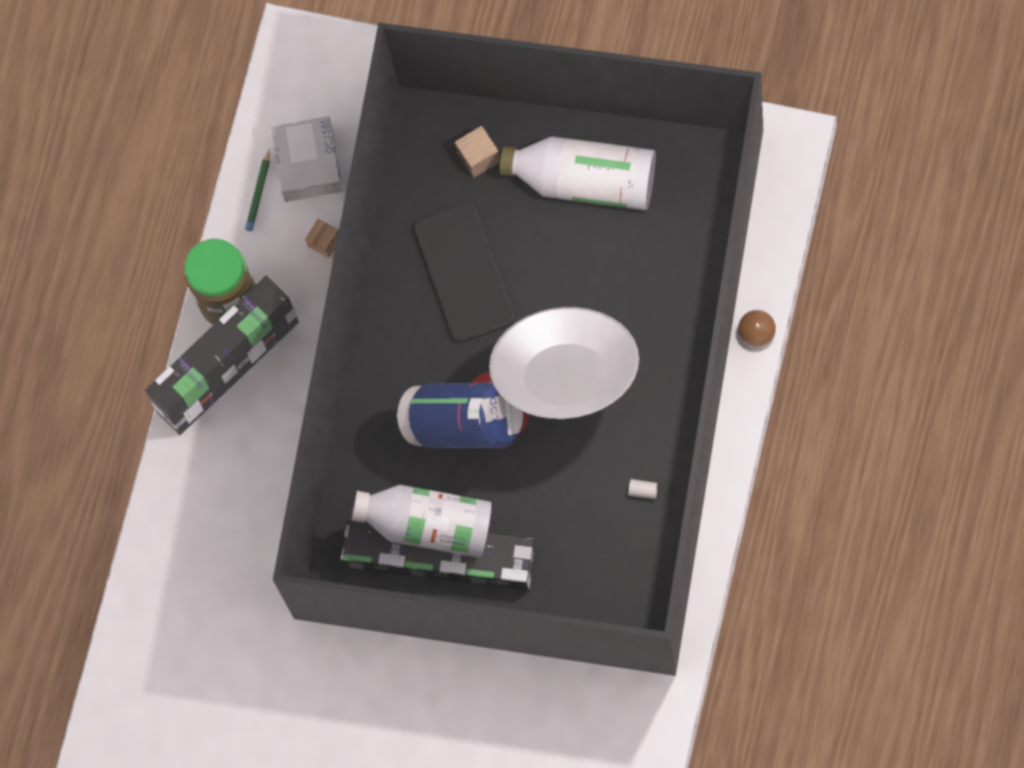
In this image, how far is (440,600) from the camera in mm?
4001

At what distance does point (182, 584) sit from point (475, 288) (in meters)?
0.437

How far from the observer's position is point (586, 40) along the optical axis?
5.019m

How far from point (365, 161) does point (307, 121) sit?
141 millimetres

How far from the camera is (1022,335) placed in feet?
15.970

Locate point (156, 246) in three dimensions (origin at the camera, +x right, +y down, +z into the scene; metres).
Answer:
(-0.438, -0.169, 4.983)

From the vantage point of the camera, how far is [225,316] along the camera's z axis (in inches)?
164.91

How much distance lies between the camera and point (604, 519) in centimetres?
418.5

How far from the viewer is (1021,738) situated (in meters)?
4.727

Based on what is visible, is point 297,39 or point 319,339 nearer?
point 319,339

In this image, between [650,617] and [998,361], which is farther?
[998,361]

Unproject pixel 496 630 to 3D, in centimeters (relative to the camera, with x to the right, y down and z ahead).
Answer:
(-1.6, 24.8, 407.0)

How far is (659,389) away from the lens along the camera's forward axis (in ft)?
13.848

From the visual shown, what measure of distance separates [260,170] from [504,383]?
41.5cm

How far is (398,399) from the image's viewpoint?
423.9cm

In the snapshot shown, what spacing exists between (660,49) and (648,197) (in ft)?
2.568

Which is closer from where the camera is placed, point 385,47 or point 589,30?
point 385,47
